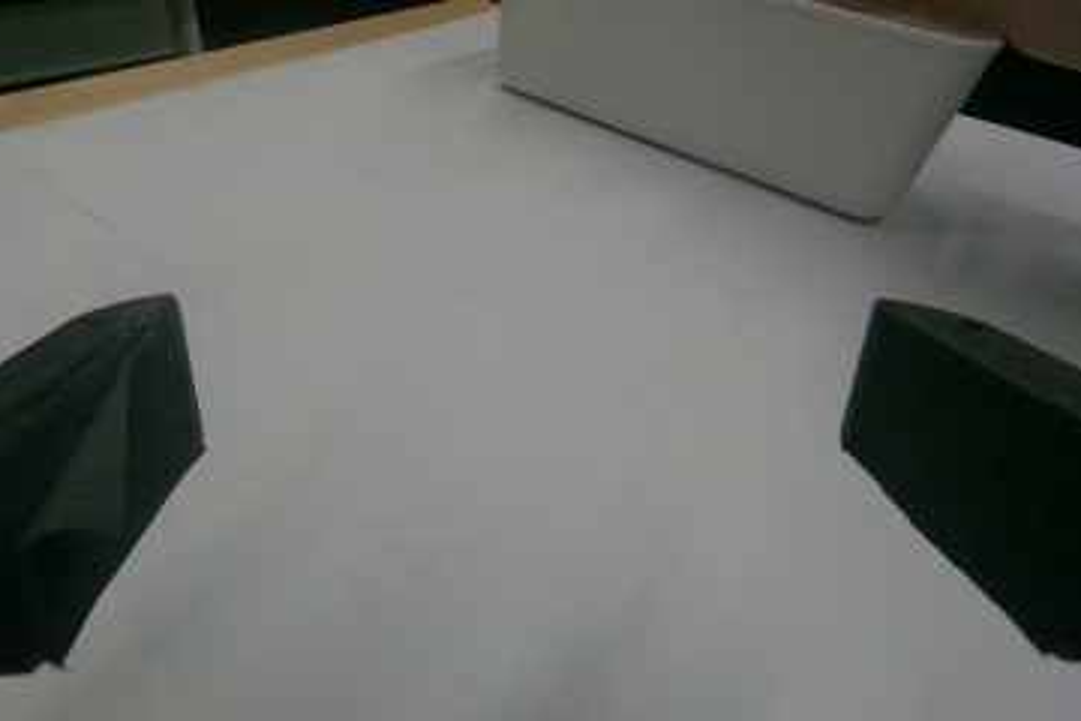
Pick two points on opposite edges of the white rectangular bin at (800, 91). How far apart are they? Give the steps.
Physical size: about 25.6 cm
Opposite edges: (501, 39), (942, 132)
Size in pixels = sqrt((942 - 501)^2 + (132 - 39)^2) = 451 px
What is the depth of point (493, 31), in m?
0.55
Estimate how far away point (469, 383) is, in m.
0.23
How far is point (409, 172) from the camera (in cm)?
34.2
